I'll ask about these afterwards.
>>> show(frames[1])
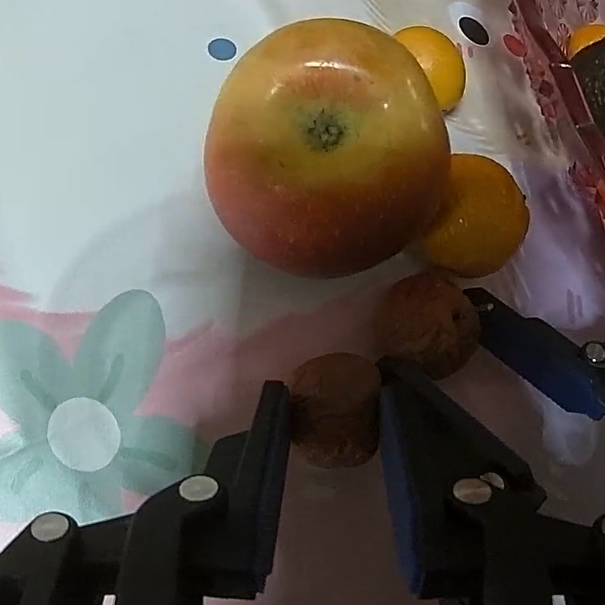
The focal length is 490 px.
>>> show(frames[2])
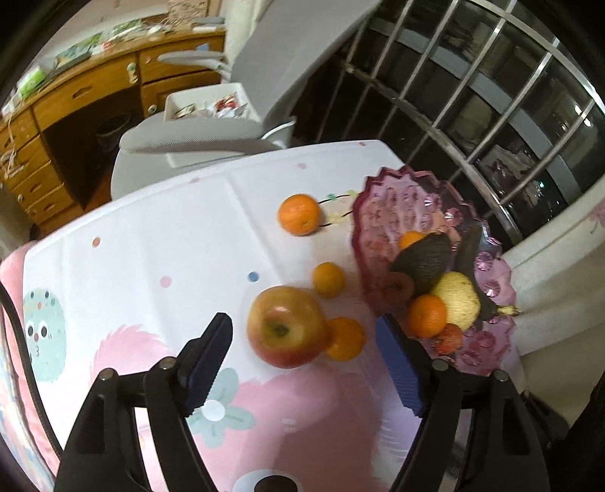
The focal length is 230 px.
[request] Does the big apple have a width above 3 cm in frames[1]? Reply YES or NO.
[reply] YES
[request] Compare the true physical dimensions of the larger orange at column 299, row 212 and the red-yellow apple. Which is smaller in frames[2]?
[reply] larger orange
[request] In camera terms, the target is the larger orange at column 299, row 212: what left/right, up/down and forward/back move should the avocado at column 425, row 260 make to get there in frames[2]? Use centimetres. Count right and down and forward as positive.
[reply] -12.7, -4.8, +1.9
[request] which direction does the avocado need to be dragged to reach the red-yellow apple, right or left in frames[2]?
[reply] left
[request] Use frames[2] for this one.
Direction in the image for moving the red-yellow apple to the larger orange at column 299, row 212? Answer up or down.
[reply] up
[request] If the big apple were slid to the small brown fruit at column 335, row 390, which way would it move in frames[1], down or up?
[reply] down
